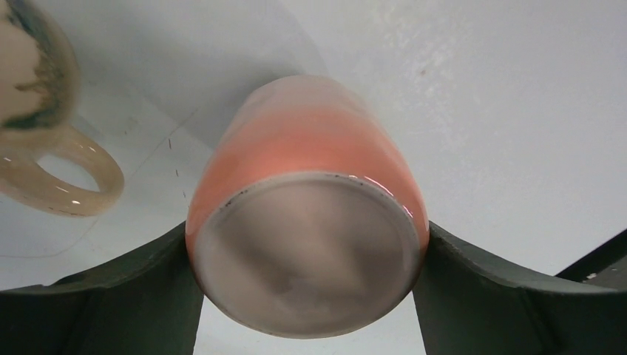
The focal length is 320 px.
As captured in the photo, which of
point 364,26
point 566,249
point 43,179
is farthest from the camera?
point 566,249

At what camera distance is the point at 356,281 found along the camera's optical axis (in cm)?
10.5

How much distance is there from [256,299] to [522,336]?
0.075 metres

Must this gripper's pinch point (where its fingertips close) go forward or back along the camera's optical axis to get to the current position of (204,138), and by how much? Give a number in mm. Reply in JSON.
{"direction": "forward", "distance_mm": 46}

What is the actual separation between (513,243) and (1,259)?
1.242ft

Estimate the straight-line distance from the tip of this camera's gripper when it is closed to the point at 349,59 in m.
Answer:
0.100

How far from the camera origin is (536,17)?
0.636 feet

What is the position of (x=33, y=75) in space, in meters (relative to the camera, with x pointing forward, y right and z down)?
(0.126, -0.113, -0.041)

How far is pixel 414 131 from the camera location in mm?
213

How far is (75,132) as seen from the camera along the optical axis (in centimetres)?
16.5

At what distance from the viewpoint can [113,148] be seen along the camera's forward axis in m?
0.190

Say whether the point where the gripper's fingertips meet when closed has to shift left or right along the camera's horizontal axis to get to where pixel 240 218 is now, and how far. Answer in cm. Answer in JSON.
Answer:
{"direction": "left", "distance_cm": 2.0}

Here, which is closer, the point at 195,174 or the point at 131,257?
the point at 131,257

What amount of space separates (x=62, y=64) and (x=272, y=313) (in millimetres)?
147

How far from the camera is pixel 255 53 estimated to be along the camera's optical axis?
0.592 feet

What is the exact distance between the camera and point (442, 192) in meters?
0.236

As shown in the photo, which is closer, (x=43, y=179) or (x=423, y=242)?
(x=423, y=242)

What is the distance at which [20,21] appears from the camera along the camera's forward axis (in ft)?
0.411

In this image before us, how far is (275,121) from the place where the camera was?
0.345 feet

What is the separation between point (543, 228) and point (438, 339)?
0.218 metres

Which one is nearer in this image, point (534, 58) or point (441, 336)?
point (441, 336)

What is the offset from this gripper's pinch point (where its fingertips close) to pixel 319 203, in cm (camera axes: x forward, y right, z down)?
(-5.9, 0.3, -1.2)

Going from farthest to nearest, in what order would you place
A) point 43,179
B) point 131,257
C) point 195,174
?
1. point 195,174
2. point 43,179
3. point 131,257

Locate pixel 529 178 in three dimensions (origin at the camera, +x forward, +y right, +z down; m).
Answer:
(0.242, 0.164, 0.001)

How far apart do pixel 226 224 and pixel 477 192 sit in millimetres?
210

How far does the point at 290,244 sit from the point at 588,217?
293 mm

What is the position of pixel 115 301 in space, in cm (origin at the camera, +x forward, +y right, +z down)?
(6.6, -4.2, 2.6)
